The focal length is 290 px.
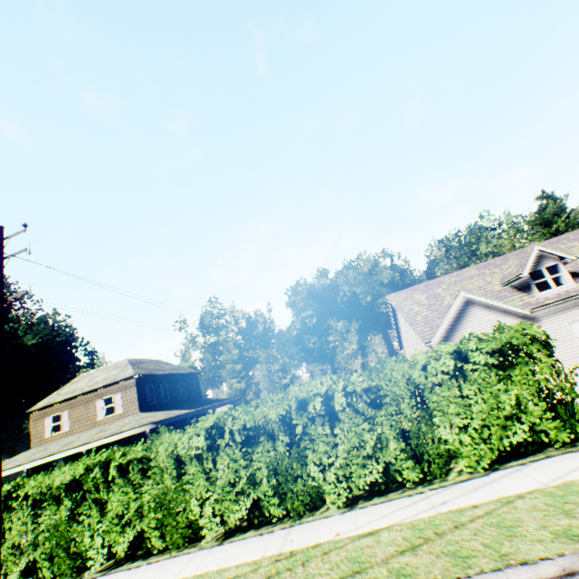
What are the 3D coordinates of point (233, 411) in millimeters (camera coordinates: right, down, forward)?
(-2049, 4482, 10664)

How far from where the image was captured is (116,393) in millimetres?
23578

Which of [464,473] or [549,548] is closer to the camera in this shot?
[549,548]

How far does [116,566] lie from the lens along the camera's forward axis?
346 inches

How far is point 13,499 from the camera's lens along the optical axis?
9.70m

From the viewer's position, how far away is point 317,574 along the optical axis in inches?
213

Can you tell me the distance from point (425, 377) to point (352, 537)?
4270 mm

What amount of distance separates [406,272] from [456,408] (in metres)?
68.9

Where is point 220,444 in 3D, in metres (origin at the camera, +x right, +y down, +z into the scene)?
(-2.10, 4.71, 8.79)

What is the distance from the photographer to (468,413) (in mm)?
7488

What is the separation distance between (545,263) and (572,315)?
10.7 feet

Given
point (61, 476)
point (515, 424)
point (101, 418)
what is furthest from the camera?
point (101, 418)

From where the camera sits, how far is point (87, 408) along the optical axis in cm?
2380

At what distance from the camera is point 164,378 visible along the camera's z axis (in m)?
27.1

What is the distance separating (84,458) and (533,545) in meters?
11.4

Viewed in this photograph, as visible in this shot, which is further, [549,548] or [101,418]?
[101,418]

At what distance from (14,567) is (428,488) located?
1260cm

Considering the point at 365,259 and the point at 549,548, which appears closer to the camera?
the point at 549,548

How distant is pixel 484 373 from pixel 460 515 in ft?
11.3

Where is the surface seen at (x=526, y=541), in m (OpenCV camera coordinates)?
(3.76, 4.01, 4.61)

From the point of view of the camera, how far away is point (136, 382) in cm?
2355

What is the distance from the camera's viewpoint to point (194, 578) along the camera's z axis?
21.6 ft

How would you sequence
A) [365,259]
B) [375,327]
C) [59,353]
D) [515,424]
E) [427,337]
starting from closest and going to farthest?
[515,424]
[427,337]
[59,353]
[365,259]
[375,327]
